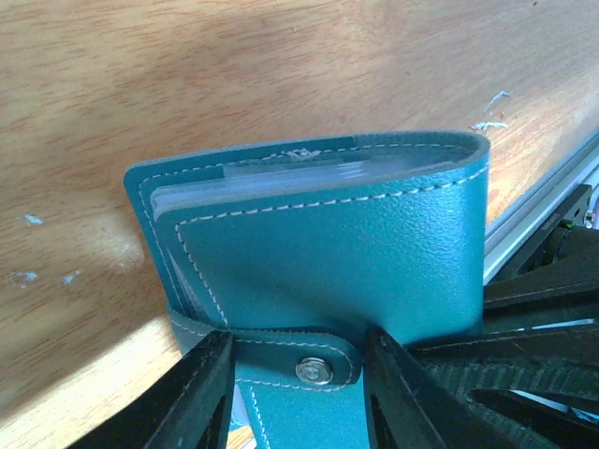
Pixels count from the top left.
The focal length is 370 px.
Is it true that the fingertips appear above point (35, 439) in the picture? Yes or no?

Yes.

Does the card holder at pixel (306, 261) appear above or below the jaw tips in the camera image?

Above.

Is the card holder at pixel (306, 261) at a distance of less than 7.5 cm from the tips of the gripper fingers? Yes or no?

Yes.

